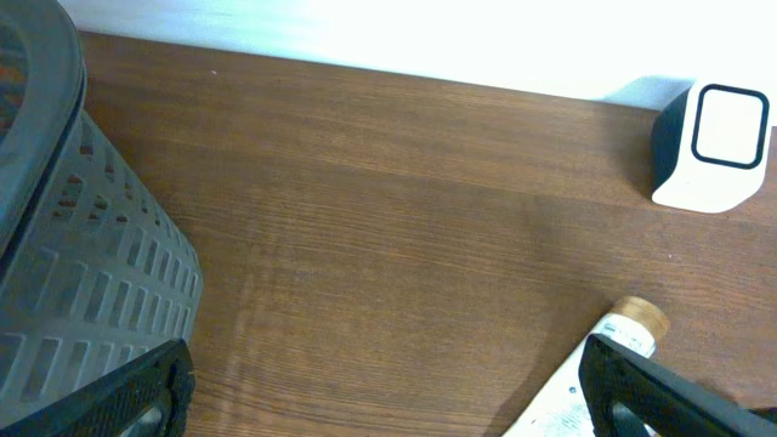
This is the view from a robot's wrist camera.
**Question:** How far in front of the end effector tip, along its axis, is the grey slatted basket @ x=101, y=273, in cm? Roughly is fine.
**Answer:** Around 11 cm forward.

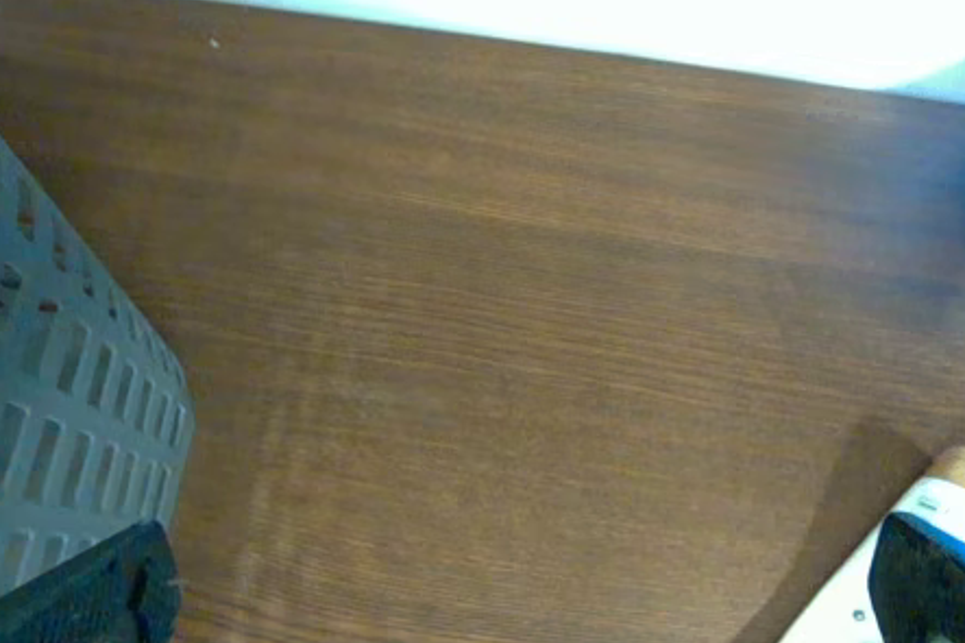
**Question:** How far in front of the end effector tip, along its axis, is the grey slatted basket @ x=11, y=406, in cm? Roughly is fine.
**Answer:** Around 11 cm forward.

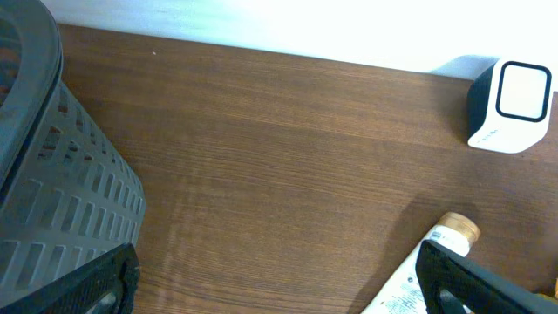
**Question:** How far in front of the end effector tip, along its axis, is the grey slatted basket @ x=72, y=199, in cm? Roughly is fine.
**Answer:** Around 11 cm forward.

